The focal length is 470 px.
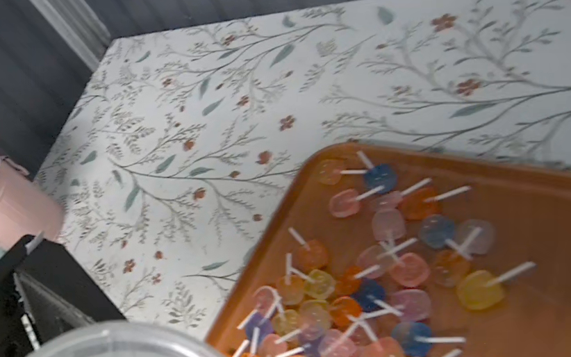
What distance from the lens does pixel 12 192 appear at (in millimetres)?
500

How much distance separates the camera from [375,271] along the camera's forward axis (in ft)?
1.212

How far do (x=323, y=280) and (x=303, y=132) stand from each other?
0.150 meters

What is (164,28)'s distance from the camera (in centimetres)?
72.0

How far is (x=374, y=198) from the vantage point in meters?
0.405

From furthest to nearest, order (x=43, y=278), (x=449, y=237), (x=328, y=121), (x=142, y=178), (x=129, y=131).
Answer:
1. (x=129, y=131)
2. (x=142, y=178)
3. (x=328, y=121)
4. (x=449, y=237)
5. (x=43, y=278)

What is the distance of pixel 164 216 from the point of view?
0.496m

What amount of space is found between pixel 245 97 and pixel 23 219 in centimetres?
29.7

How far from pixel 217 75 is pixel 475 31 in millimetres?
257

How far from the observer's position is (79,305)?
0.137 meters

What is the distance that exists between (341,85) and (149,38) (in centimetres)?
35.0

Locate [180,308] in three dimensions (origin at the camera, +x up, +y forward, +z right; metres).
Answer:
(-0.112, 0.421, -0.096)

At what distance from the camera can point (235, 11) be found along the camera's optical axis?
636 millimetres

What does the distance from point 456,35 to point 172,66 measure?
33.1 centimetres

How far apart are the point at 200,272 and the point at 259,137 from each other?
0.471ft

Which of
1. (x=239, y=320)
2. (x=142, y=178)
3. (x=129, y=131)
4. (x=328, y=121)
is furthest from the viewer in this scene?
(x=129, y=131)

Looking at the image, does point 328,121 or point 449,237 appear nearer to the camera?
point 449,237

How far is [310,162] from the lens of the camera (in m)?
0.441

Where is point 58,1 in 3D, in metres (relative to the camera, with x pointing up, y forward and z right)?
(0.265, 0.709, -0.356)

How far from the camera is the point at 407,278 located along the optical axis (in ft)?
1.172

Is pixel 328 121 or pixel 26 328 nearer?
pixel 26 328

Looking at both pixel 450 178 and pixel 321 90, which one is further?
pixel 321 90

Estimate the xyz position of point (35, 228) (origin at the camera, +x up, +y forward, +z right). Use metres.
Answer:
(-0.053, 0.526, -0.309)
